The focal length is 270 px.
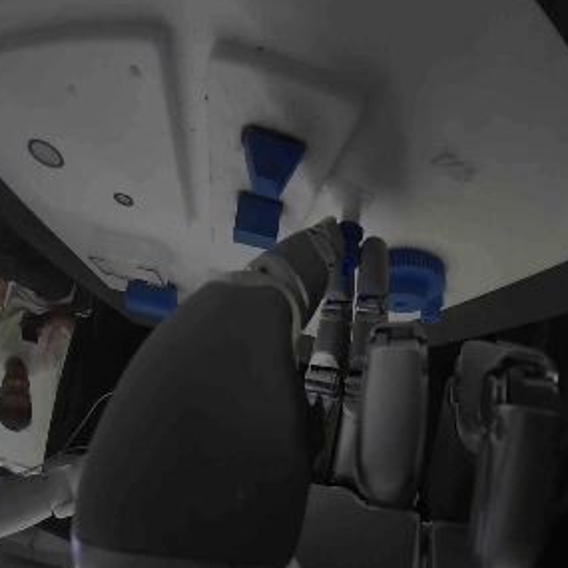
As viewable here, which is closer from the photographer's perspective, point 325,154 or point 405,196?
point 325,154

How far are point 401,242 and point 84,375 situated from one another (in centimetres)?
212.5

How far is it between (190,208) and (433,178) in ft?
0.435

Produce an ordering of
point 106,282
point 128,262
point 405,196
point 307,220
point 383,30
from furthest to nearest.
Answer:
point 106,282 → point 128,262 → point 307,220 → point 405,196 → point 383,30

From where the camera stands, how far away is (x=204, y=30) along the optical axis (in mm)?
73

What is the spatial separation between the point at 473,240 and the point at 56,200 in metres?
0.272

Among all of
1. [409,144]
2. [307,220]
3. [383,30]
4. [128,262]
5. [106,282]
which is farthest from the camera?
[106,282]

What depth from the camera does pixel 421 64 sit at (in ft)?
0.234

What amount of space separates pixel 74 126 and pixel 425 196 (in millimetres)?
166

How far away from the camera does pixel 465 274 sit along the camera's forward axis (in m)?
0.170

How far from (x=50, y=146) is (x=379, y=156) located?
0.161 metres

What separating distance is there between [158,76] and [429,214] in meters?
0.132

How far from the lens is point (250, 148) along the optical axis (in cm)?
9.3

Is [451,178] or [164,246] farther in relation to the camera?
[164,246]

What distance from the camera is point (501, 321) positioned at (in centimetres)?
24.0

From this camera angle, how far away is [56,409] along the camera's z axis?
1399 mm

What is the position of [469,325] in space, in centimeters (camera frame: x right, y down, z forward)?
(21.6, 3.4, 27.2)

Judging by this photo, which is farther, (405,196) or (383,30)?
(405,196)

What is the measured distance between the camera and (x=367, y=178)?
120mm

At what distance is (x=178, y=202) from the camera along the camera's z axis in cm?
14.5

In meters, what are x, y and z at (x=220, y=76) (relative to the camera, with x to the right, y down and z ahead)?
(-0.020, -0.055, 0.079)

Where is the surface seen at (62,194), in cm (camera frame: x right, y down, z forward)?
(-14.7, -5.3, 14.4)

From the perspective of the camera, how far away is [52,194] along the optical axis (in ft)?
0.472
